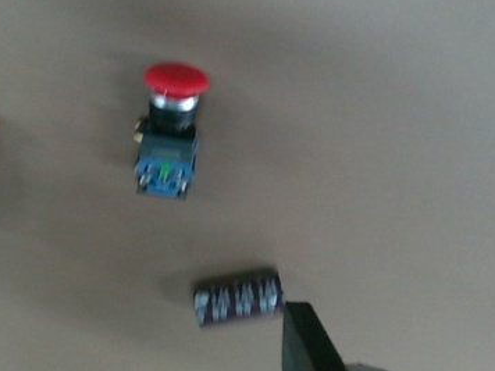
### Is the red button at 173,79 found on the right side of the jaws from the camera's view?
Yes.

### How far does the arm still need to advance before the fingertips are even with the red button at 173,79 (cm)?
~15.9 centimetres.

